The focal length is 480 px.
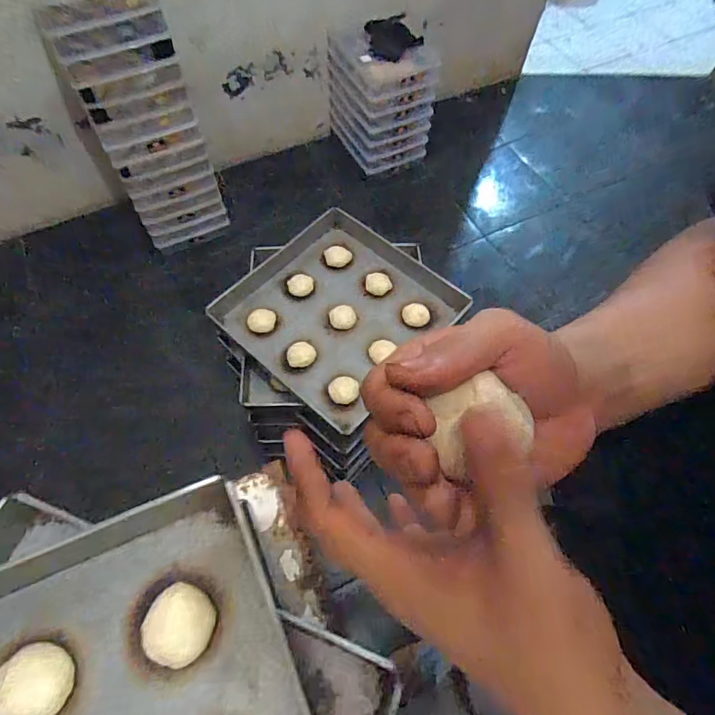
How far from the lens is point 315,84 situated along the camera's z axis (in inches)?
73.28

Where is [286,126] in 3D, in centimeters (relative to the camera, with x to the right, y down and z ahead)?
(-31.0, -101.2, 197.8)

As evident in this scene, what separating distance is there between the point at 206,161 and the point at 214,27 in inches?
17.77

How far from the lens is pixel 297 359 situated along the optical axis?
993 mm

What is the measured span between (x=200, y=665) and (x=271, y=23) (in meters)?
1.80

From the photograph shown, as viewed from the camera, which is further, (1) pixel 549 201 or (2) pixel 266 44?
(1) pixel 549 201

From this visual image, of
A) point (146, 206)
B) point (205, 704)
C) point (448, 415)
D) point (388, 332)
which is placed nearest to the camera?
point (448, 415)

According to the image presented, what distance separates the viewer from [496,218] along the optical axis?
1.83m

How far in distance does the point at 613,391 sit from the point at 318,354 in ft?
2.57

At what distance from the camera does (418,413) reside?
0.19m

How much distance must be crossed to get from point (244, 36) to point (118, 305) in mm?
1087

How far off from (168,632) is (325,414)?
1.847 ft

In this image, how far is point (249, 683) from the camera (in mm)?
421

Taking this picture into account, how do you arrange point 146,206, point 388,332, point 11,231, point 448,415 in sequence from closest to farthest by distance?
point 448,415
point 388,332
point 146,206
point 11,231

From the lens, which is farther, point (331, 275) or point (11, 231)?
point (11, 231)

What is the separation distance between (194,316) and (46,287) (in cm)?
53.9

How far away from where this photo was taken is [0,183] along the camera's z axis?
5.248 ft

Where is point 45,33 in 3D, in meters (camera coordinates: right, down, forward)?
(-0.706, -0.734, 0.983)

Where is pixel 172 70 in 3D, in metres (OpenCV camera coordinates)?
(-0.484, -0.750, 1.155)

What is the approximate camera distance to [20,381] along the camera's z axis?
64.12 inches

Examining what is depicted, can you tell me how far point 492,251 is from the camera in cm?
182.9

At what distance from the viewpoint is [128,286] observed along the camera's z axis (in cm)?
183.2

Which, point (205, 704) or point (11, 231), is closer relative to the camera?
point (205, 704)
